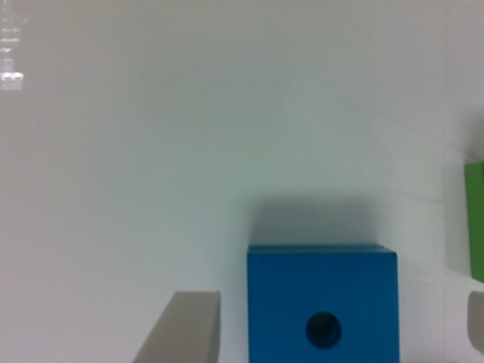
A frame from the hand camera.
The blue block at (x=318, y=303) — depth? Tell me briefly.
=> Maybe 21.5 centimeters.
